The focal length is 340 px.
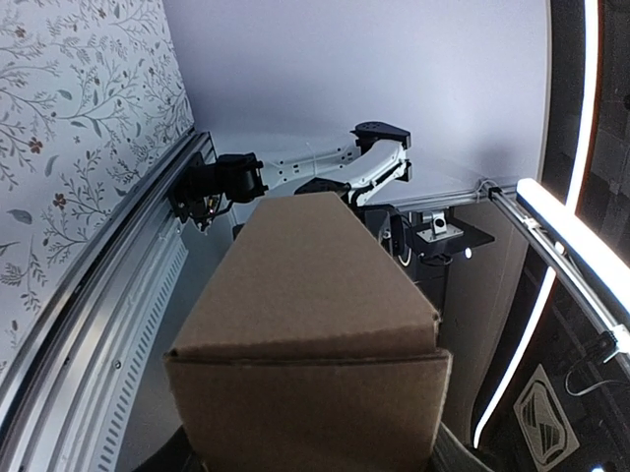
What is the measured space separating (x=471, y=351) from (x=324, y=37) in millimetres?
4164

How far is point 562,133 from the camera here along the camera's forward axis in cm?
209.9

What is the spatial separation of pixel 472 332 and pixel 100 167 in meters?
4.136

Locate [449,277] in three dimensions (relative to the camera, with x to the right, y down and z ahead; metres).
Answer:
(1.727, 0.587, 3.950)

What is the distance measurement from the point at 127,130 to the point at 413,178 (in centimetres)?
70.0

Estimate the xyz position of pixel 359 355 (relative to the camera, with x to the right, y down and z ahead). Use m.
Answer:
(0.008, 0.022, 0.055)

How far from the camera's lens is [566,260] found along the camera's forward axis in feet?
1.800

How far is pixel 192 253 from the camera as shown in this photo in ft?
1.962

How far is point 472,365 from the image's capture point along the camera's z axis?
3.868 meters

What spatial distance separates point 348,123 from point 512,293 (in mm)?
3234

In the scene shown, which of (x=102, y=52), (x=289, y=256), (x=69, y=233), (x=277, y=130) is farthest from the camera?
(x=277, y=130)

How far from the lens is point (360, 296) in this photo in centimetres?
6.8

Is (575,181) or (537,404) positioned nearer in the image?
(575,181)

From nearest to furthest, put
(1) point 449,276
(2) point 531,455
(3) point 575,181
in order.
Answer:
(3) point 575,181
(2) point 531,455
(1) point 449,276

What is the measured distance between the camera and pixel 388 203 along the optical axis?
2.956 feet

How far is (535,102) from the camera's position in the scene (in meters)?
0.755

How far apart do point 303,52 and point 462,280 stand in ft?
11.919

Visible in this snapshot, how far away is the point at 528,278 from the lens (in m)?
2.844

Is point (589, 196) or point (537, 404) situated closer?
point (589, 196)

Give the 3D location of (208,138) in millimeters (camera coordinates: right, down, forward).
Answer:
(-247, -222, 756)

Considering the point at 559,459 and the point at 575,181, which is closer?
the point at 575,181

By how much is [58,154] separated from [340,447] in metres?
0.371

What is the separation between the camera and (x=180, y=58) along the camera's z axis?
25.77 inches
